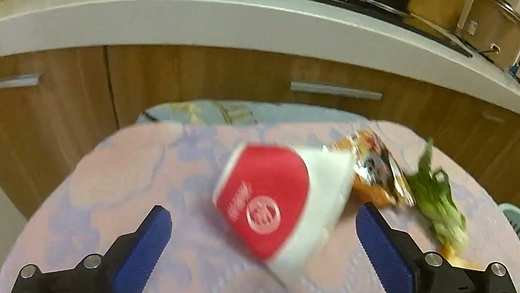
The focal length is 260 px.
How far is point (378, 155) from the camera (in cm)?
22.5
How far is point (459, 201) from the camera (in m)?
0.23
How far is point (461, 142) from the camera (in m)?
0.50
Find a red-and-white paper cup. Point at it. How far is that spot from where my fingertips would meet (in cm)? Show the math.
Where the fingertips would meet: at (264, 206), depth: about 13.1 cm
Red-and-white paper cup: at (284, 198), depth: about 15.1 cm
Ahead = object depth - fingertip depth = 15.1 - 13.1 = 2.0 cm
Right of the fingertips: about 1.2 cm
Down from the fingertips: about 0.1 cm
Total distance = sqrt(ahead^2 + right^2 + down^2) = sqrt(2.0^2 + 1.2^2 + 0.1^2) = 2.3 cm
